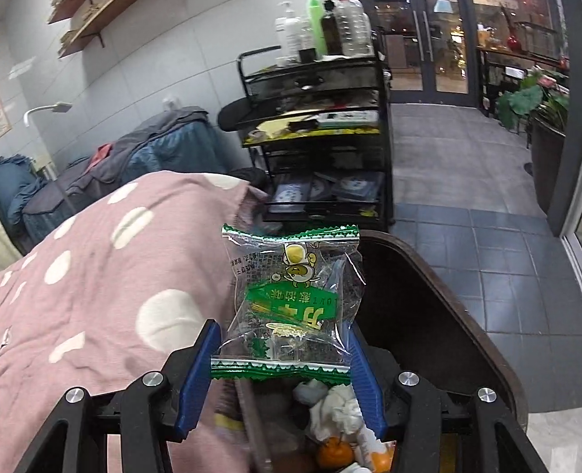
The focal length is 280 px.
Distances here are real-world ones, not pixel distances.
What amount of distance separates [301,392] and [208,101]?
4.293ft

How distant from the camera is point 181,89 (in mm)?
1213

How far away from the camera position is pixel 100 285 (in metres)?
0.306

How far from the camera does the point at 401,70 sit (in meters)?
3.292

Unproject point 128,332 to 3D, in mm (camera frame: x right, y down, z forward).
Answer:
(-133, 76, 189)

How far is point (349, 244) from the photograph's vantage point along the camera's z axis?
0.137 m

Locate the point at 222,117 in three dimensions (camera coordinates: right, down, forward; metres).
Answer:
(-0.279, -0.500, 1.065)

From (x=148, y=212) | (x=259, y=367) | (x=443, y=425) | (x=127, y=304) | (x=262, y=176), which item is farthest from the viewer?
(x=262, y=176)

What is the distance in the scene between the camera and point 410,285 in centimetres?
28.0

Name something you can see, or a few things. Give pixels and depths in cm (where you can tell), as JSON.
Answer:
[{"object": "open dark trash bin", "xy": [439, 318], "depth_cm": 23.8}, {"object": "clear green-printed snack wrapper", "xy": [290, 308]}, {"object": "black trolley", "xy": [317, 144]}]

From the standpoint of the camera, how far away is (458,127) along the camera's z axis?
2547 mm

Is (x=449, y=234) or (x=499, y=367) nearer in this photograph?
(x=499, y=367)

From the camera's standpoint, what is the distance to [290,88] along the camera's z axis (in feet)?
2.072

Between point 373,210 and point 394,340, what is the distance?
39.4 cm

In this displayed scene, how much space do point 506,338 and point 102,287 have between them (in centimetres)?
112.4

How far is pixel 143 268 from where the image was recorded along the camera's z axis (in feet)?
0.860

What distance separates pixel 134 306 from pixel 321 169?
66.1cm

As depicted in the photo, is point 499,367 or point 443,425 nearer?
point 443,425
